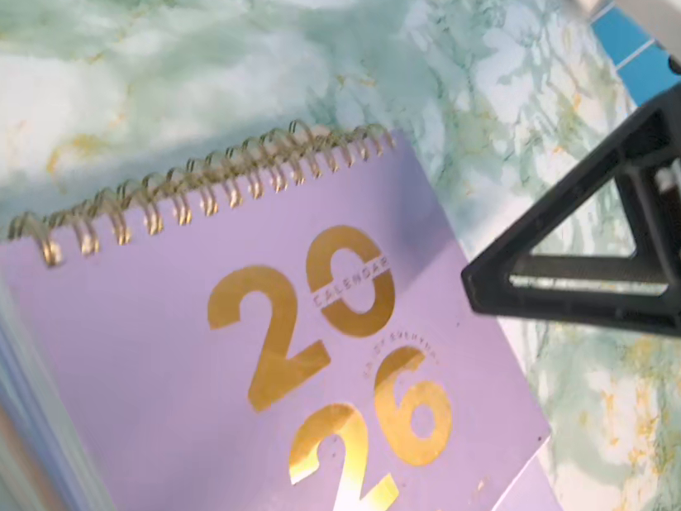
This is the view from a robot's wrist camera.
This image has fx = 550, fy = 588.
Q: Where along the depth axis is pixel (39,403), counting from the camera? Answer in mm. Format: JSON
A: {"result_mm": 135}
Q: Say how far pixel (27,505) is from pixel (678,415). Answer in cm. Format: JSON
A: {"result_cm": 40.0}
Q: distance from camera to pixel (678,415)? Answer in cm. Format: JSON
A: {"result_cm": 37.8}
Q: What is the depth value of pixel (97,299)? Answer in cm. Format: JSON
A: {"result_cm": 14.5}
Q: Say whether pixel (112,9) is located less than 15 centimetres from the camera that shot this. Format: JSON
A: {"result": false}
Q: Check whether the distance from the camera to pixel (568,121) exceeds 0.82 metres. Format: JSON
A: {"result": false}
